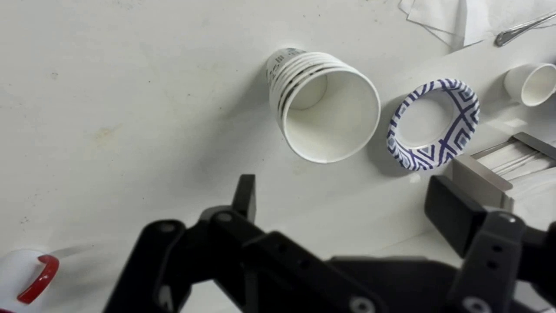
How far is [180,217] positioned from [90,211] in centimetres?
12.6

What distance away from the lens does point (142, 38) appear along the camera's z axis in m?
0.371

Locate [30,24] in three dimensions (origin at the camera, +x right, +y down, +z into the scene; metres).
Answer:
(-0.270, -0.144, 0.344)

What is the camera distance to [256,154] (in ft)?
1.567

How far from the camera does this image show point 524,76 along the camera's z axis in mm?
471

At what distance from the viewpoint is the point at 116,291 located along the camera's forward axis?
3.29 inches

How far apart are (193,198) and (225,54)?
222 millimetres

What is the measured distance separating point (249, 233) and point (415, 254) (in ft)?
1.992

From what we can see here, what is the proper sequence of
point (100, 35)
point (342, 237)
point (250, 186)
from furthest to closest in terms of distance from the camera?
point (342, 237)
point (100, 35)
point (250, 186)

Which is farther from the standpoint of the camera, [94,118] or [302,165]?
[302,165]

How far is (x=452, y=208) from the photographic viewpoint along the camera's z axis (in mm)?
135

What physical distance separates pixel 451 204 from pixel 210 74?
0.341 meters

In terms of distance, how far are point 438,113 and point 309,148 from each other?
31.0 centimetres

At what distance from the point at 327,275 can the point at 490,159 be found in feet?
1.961

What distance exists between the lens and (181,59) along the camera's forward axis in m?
0.391

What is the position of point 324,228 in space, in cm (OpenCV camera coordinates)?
(8.1, 12.8, 58.4)

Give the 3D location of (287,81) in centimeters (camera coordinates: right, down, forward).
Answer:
(0.6, -6.9, 28.4)

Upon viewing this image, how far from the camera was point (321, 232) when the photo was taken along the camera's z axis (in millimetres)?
587

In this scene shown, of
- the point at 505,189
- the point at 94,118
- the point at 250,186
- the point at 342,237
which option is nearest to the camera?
the point at 250,186

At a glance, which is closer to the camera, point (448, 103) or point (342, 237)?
point (448, 103)

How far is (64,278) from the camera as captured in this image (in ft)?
1.681

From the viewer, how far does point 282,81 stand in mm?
296

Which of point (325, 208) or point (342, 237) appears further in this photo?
point (342, 237)
